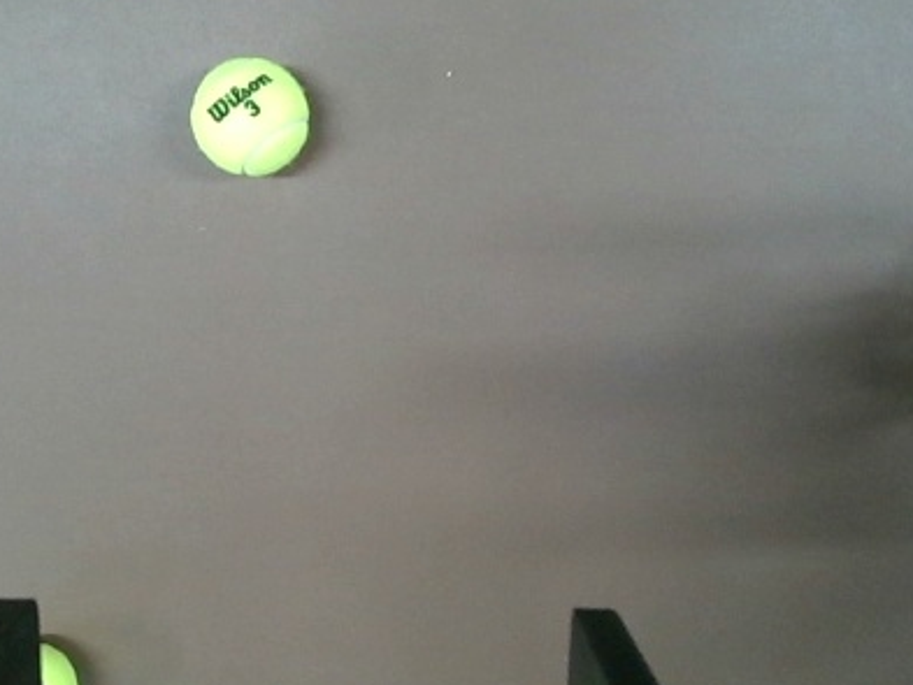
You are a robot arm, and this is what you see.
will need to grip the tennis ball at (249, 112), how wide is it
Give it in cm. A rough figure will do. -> 7cm
